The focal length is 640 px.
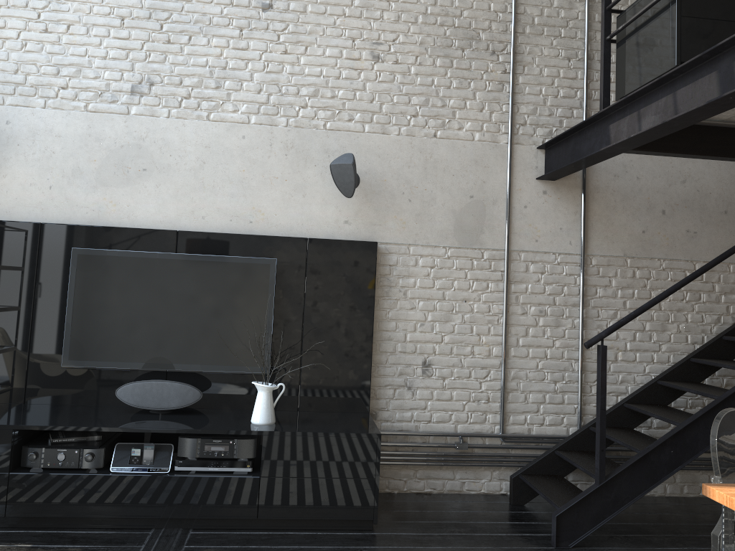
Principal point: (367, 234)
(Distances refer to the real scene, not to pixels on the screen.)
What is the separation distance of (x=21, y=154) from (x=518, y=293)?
3.57 metres

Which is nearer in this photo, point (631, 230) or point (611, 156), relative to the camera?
point (611, 156)

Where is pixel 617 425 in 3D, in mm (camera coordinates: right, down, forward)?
(1723, 1320, 4374)

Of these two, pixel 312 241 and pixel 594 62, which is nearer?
pixel 312 241

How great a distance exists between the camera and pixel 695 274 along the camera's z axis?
378 cm

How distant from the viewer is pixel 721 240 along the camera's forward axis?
481 centimetres

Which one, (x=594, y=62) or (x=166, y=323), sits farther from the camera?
(x=594, y=62)

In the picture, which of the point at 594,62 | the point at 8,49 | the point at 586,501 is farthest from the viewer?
the point at 594,62

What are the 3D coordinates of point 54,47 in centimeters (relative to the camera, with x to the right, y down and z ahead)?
(-215, -128, 436)

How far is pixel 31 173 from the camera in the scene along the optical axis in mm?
4275

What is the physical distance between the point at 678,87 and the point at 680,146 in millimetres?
756

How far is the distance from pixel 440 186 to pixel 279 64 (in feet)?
4.74

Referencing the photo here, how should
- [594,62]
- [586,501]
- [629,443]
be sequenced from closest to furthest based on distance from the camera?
[586,501] < [629,443] < [594,62]

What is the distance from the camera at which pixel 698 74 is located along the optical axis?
2916 millimetres

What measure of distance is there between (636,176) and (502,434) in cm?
215

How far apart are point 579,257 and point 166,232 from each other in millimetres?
2945

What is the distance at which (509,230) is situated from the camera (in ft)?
15.2

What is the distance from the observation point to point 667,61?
3.22 metres

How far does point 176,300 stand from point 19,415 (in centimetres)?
110

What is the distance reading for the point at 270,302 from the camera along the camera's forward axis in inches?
167

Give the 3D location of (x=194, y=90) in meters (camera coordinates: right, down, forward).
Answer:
(-1.21, -1.01, 4.46)

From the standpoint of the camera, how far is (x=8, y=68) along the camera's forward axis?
14.2 ft

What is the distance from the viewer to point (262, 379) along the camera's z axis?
425 cm
